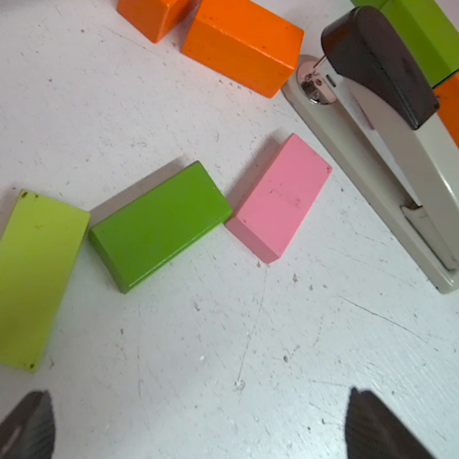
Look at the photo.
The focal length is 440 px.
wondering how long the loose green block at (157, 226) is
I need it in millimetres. 60
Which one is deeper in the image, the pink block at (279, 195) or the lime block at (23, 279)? pink block
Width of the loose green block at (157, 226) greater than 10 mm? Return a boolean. True
